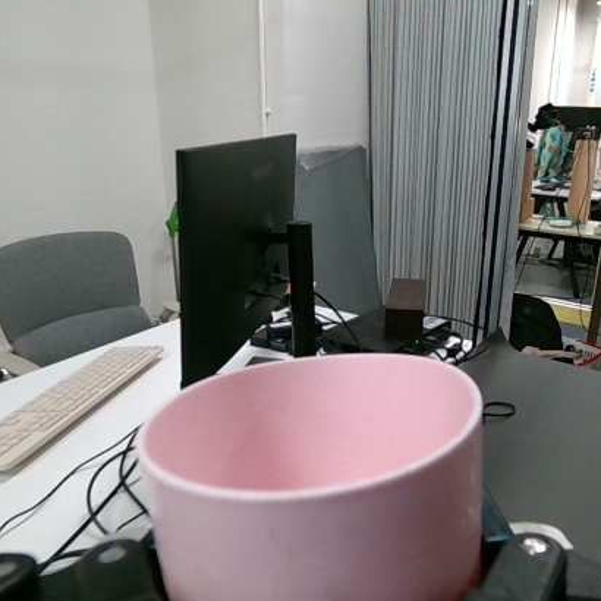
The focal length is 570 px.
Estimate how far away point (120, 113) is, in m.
2.360
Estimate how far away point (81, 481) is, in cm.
80.7
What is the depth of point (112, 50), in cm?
228.1
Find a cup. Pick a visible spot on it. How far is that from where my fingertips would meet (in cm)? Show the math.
Where the fingertips would meet: at (342, 513), depth ≈ 16.4 cm
Cup: at (330, 560), depth ≈ 9.1 cm
Ahead = object depth - fingertip depth = 9.1 - 16.4 = -7.3 cm
Right of the fingertips ≈ 0.3 cm
Down from the fingertips ≈ -2.0 cm
Total distance = sqrt(ahead^2 + right^2 + down^2) = sqrt((-7.3)^2 + 0.3^2 + (-2.0)^2) = 7.6 cm
